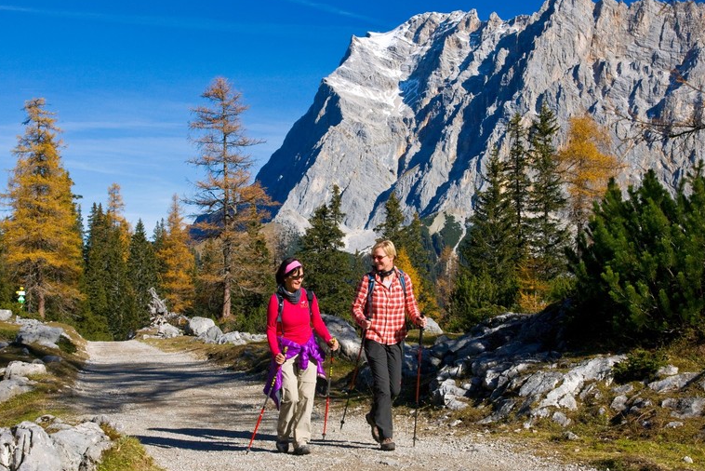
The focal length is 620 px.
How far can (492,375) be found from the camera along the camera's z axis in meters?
10.1

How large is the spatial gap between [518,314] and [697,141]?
7754mm

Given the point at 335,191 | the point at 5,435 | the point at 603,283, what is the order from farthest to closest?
the point at 335,191 > the point at 603,283 > the point at 5,435

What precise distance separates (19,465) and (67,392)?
8.60m

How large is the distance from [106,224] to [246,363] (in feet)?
223

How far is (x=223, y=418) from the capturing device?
34.7ft

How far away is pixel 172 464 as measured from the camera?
678 cm

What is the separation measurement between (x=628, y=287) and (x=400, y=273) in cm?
350

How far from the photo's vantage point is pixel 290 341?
7.17 metres

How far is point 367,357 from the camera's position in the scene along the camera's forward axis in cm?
749

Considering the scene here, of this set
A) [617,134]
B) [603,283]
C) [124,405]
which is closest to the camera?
[617,134]

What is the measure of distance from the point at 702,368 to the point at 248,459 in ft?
20.5

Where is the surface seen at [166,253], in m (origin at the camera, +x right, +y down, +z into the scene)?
(-16.70, 1.64, 55.69)

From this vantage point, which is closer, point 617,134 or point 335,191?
point 617,134

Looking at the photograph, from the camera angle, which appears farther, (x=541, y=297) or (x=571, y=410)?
(x=541, y=297)

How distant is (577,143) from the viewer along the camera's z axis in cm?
3257

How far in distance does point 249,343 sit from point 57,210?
71.7ft

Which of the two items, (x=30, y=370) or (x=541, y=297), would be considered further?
(x=541, y=297)

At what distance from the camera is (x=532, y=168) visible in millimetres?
36919

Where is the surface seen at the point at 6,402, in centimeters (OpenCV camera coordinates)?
(-639, 309, 1146)

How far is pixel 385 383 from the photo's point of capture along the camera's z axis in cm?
737

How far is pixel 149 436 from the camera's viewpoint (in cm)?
874

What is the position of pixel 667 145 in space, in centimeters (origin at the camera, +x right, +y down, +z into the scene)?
(381, -108, 743)
